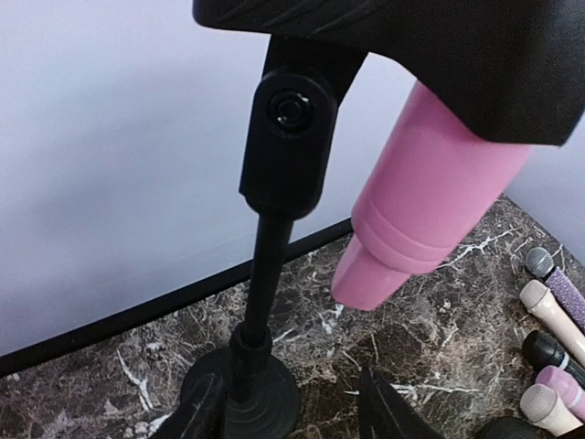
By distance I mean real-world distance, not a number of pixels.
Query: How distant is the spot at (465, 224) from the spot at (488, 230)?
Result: About 22.2 inches.
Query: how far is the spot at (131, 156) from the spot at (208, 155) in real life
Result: Close to 2.7 inches.
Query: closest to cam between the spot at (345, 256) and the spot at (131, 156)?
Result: The spot at (345, 256), I think.
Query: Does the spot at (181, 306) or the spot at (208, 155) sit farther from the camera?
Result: The more distant is the spot at (181, 306).
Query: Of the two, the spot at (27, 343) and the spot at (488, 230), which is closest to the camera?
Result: The spot at (27, 343) sits closer.
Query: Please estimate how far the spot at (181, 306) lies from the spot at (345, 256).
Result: Somewhere around 10.8 inches.
